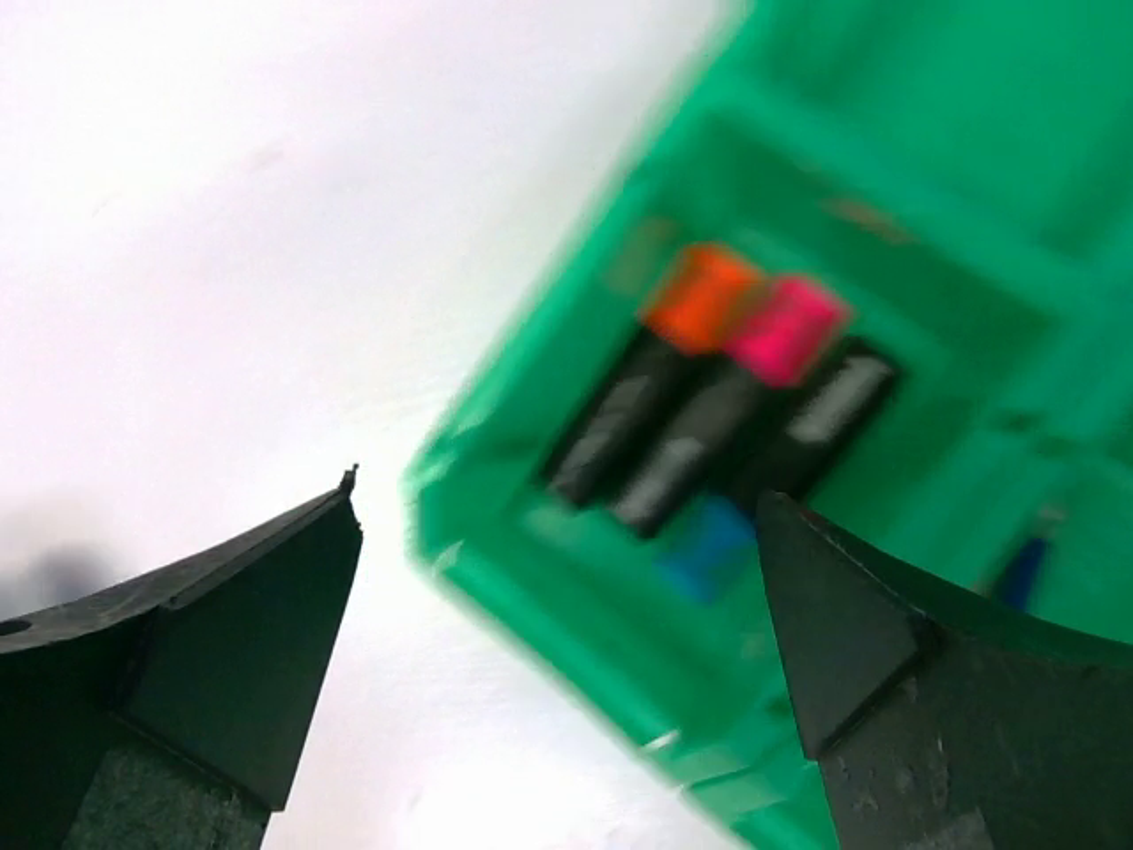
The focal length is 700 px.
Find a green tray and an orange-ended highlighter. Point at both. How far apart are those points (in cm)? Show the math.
Green tray: pixel (917, 154), depth: about 24.4 cm
Orange-ended highlighter: pixel (714, 287), depth: about 23.5 cm
Gap across the image: about 8.9 cm
Depth gap = 24.4 - 23.5 = 0.9 cm
Total distance = sqrt(gap across the image^2 + depth gap^2) = sqrt(8.9^2 + 0.9^2) = 8.9 cm
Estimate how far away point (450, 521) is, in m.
0.23
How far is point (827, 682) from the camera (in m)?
0.11
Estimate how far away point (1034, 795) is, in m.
0.06
